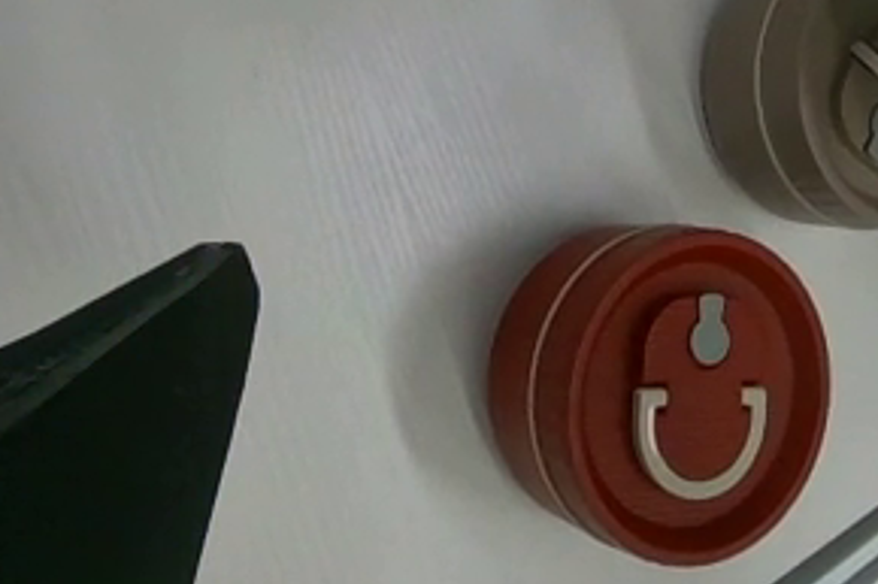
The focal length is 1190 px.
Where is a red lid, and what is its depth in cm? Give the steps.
Location: (658, 352)
Endpoints: (491, 396), (828, 396)
Size in pixels = 828 - 491 = 337 px
Real size: about 12.3 cm
Depth = focal length * real size / size in pixels = 1190 * 12.3 / 337 = 43.4 cm
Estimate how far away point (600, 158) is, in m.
0.46
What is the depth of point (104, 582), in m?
0.11
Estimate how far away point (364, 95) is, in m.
0.41
